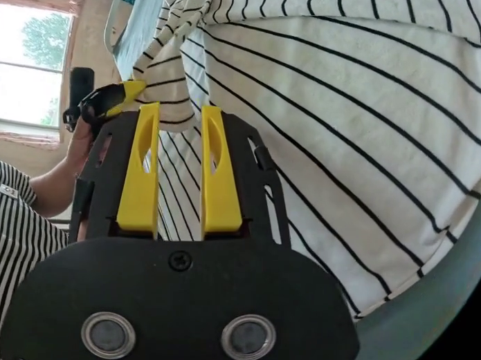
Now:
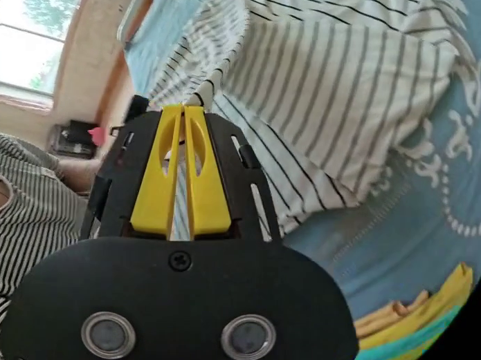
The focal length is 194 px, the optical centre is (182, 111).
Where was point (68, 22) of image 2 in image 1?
[64, 52]
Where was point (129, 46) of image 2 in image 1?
[118, 49]
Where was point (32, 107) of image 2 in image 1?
[39, 142]
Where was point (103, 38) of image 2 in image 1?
[100, 62]
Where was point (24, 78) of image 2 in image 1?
[30, 115]
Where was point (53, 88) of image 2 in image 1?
[58, 121]
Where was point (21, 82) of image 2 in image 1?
[26, 119]
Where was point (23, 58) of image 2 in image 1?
[24, 94]
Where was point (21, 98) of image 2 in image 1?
[26, 135]
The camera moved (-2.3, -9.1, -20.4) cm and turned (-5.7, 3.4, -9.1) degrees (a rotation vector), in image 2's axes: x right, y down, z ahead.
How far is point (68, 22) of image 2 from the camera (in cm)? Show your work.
Same point in image 1: (64, 52)
Lens distortion: too large to triangulate
Estimated depth ≈ 311.8 cm
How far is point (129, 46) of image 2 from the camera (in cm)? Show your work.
Same point in image 1: (118, 49)
Lens distortion: small
Corrected for the turn = (118, 49) rotated by (5.7, -3.4, 9.1) degrees = (115, 14)
Disparity in y = 14 - 46 = -32 px
Pixels from centre = 14 - 111 = -97 px
Depth = (focal length * move down - pixels from centre * move ahead) / disparity = (194 * (-9.1) - (-97) * (-20.4)) / (-32) = (-1765.4 - 1978.8) / (-32) = -3744.2 / (-32) = 117.0 cm
